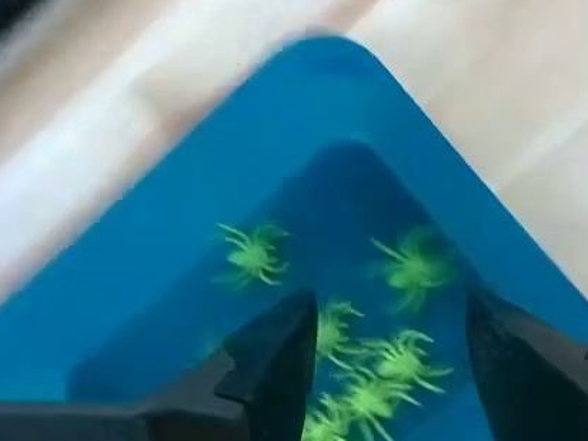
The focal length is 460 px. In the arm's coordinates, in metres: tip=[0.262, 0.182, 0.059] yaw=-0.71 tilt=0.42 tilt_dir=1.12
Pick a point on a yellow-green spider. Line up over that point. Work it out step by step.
Yellow-green spider: pixel (400, 354)
Where the gripper would land: (401, 292)
Error right in the image ≈ -0.001 m
Error up in the image ≈ -0.023 m
Image right, in the arm's axes = (cos(yaw), sin(yaw)) = (cos(-0.71), sin(-0.71)) = (0.758, -0.652)
Image up, in the arm's axes = (-sin(yaw), cos(yaw)) = (0.652, 0.758)
Move = error right × image right + error up × image up = -0.001 × (0.758, -0.652) + (-0.023) × (0.652, 0.758) = (-0.016, -0.017) m
New position = tip + move = (0.262, 0.182) + (-0.016, -0.017) = (0.246, 0.165) m
Distance to move = √((-0.016)² + (-0.017)²) = 0.023 m
Lined up to begin with (within 0.02 m)? 0.023 ≥ 0.02, so no
